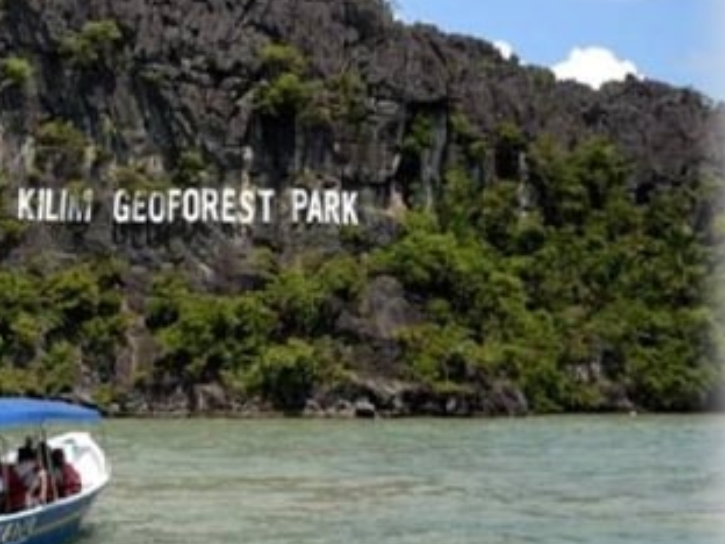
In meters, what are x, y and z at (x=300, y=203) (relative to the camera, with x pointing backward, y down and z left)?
(-64.27, -2.32, 2.07)

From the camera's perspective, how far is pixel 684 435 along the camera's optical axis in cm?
4549

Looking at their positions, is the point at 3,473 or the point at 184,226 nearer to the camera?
the point at 3,473

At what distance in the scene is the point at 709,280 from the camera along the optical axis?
225 ft

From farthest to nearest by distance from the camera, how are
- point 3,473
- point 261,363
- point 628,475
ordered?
point 261,363 → point 628,475 → point 3,473

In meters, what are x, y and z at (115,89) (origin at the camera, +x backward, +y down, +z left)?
(-64.34, -6.27, 8.44)

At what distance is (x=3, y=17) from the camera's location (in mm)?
64557

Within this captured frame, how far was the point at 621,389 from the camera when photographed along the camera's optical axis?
64.3 metres

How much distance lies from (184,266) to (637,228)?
54.7 feet

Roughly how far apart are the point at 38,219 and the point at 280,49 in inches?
401

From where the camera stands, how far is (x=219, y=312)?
60.3 m

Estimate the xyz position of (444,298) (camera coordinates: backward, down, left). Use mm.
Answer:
(-64205, 895, -2740)

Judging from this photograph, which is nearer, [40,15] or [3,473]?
[3,473]

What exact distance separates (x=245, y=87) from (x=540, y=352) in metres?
13.4

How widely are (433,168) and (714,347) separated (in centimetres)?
1123

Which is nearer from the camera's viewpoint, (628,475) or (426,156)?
(628,475)

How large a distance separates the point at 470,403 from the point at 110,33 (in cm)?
1733

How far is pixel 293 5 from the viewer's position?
6676cm

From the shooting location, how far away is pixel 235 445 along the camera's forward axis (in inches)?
1588

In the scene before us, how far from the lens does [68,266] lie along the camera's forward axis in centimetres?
6180

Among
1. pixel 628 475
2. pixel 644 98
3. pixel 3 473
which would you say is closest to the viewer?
pixel 3 473

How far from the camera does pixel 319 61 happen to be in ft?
215

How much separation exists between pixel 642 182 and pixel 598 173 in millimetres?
2000
